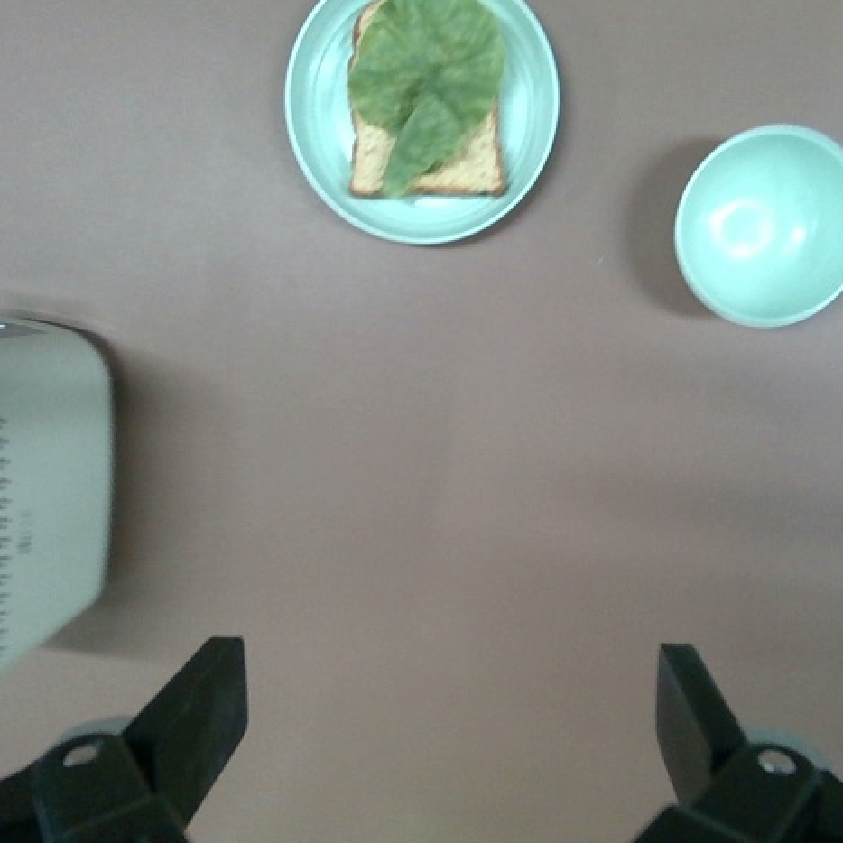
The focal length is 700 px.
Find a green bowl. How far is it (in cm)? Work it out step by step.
Position in the image: (773, 219)
Opposite edges: (772, 125), (772, 325)
Span in pixels = 325 - 125 = 200 px
True span ≈ 13.7 cm
Distance from the camera = focal length · true span / span in pixels = 700 · 13.7 / 200 = 48.0 cm
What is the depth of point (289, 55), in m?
0.521
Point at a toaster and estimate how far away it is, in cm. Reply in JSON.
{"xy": [11, 392], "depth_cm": 44.5}
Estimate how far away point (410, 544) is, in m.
0.592
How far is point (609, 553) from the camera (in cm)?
59.0
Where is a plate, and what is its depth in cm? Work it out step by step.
Position in the image: (320, 129)
Opposite edges: (286, 111), (558, 111)
Span in pixels = 558 - 286 = 272 px
True span ≈ 19.8 cm
Distance from the camera = focal length · true span / span in pixels = 700 · 19.8 / 272 = 51.0 cm
